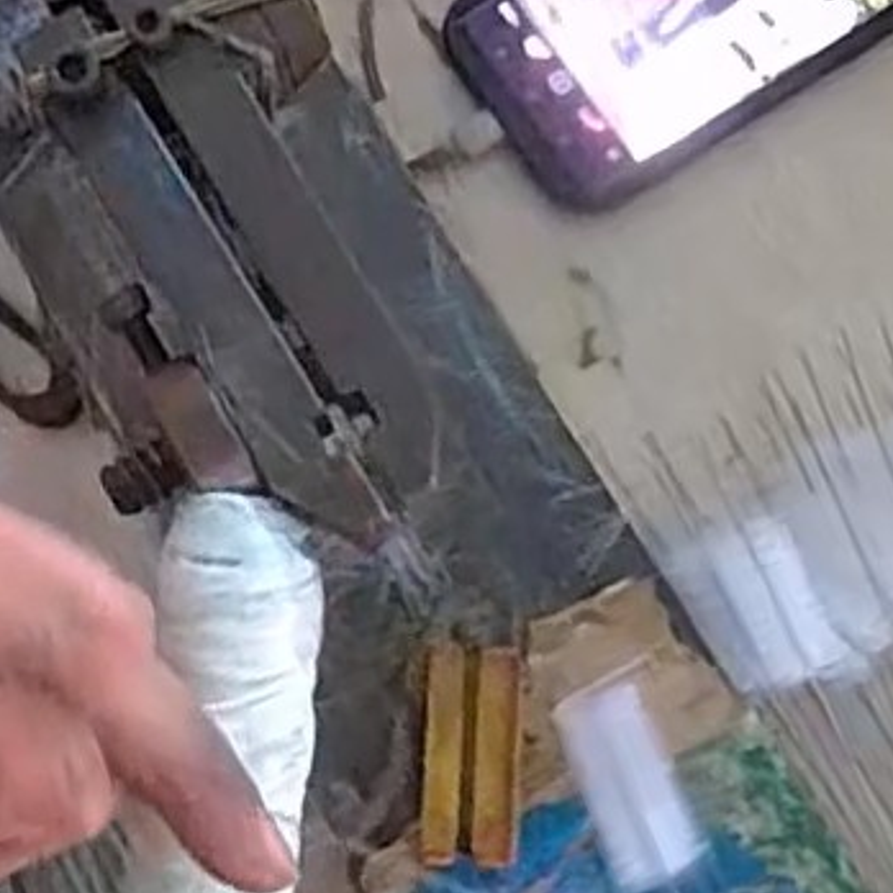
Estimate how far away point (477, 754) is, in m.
0.330
